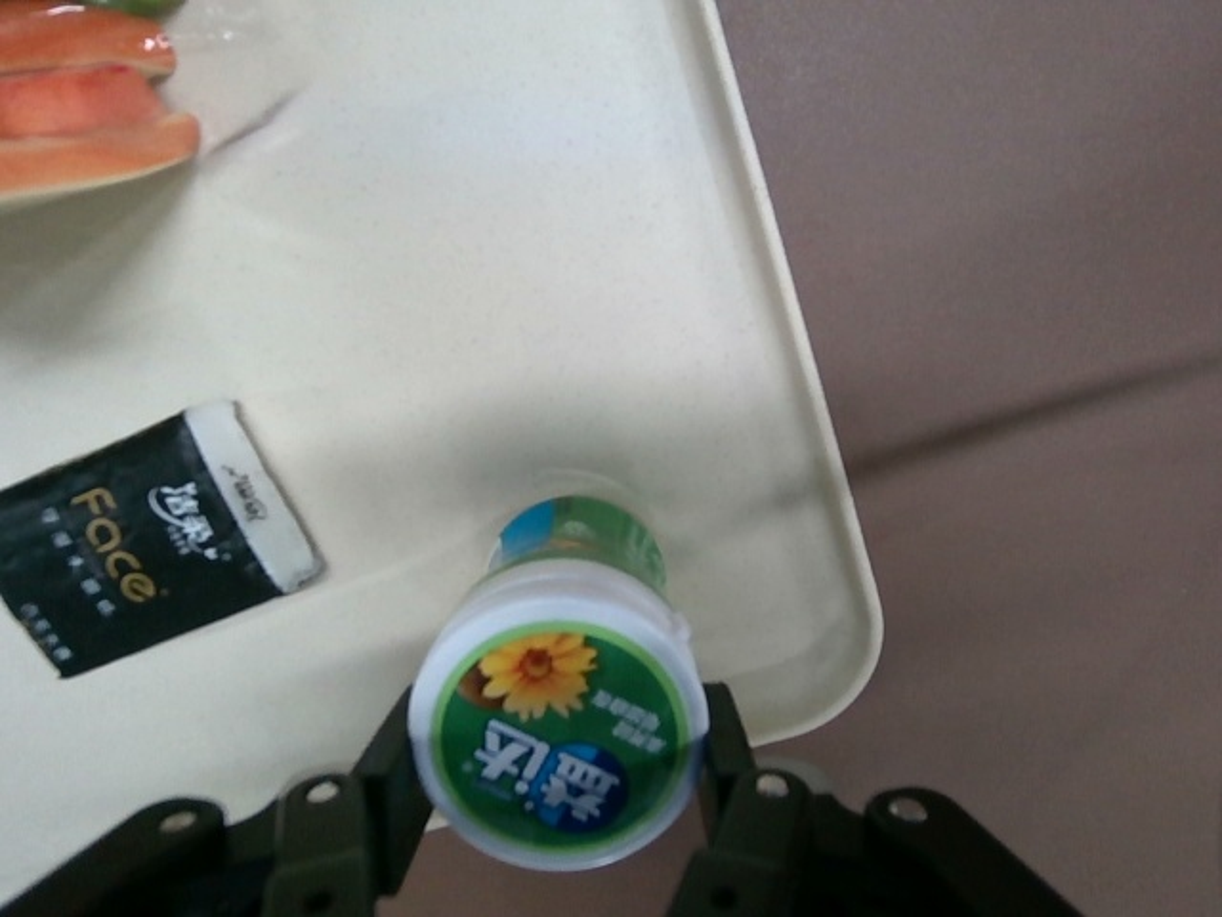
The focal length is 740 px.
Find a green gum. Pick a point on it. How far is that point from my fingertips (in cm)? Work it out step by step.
Where the fingertips would meet: at (573, 712), depth ≈ 15.5 cm
Green gum: at (560, 723), depth ≈ 12.9 cm
Ahead = object depth - fingertip depth = 12.9 - 15.5 = -2.6 cm
Right of the fingertips ≈ -0.1 cm
Down from the fingertips ≈ -0.7 cm
Straight-line distance = √(ahead² + right² + down²) = √((-2.6)² + (-0.1)² + (-0.7)²) = 2.7 cm
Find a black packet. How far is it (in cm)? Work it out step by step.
Location: (153, 535)
Edge pixels: (104, 450), (184, 634)
Size in pixels = √((184 - 104)² + (634 - 450)²) = 201 px
Actual size ≈ 5.2 cm
Distance from the camera = focal length × actual size / size in pixels = 740 × 5.2 / 201 = 19.1 cm
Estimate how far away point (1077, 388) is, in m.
0.196
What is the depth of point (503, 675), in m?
0.128
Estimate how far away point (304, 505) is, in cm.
21.3
